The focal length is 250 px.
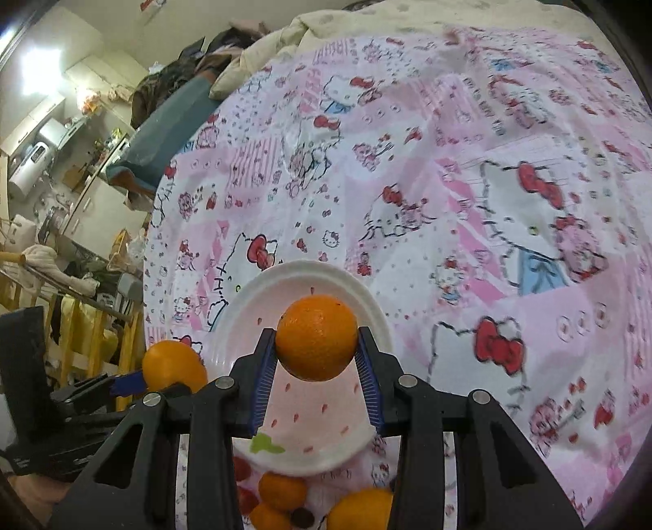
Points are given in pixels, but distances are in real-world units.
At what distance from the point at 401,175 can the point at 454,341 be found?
16.9cm

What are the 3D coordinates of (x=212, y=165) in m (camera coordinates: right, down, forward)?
(-0.185, -0.190, 0.397)

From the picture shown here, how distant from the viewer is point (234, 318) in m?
0.27

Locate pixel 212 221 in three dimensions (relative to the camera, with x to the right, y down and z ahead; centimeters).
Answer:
(-16.1, -7.8, 36.5)

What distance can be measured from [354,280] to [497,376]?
0.14 meters

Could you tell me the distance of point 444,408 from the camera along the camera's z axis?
0.06 m

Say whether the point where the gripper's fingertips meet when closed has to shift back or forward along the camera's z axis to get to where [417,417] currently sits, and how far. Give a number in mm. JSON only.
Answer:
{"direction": "back", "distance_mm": 72}

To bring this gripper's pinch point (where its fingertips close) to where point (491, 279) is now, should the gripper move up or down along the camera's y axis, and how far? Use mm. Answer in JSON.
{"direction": "up", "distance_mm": 30}

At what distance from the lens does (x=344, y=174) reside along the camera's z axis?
27.5 centimetres

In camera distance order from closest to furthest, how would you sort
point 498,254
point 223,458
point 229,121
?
1. point 223,458
2. point 498,254
3. point 229,121

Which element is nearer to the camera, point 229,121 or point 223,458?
point 223,458

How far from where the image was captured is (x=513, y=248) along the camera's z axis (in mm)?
157

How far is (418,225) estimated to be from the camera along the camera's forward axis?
0.707ft

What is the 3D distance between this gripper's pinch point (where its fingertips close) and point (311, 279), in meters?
0.11

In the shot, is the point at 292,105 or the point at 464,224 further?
the point at 292,105

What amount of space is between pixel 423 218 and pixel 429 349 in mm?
118

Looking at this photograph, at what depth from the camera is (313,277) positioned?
23.7 cm

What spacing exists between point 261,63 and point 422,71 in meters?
0.55

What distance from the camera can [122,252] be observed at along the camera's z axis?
1.55m

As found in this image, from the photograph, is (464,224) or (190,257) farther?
(190,257)

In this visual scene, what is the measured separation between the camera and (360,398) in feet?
0.60

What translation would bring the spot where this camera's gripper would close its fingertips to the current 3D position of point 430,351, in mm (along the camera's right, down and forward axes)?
(84, 23, 37)

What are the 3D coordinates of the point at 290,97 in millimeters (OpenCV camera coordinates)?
(-48, -329, 393)

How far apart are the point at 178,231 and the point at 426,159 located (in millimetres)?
396

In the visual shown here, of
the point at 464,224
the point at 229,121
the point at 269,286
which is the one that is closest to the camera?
the point at 464,224

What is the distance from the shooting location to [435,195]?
0.22 meters

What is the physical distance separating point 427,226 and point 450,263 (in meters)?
0.04
